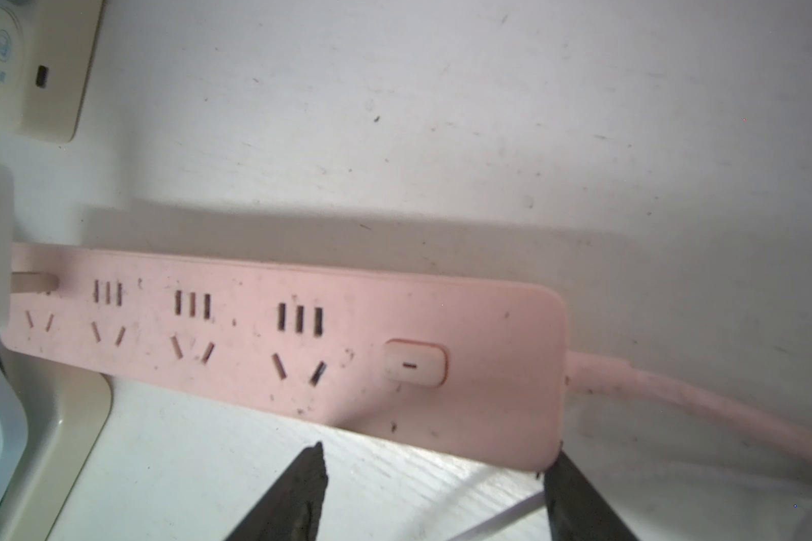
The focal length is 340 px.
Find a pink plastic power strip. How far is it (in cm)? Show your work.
Pixel: (427, 361)
Edge pixels: (277, 413), (297, 265)
Size in the image = √((297 − 277)² + (413 − 265)²) = 149 px
Real size ≈ 4.3 cm
Depth = focal length × real size / size in the image = 340 × 4.3 / 149 = 9.8 cm
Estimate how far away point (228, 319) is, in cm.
10.9
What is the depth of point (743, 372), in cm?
9.3
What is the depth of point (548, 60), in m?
0.103
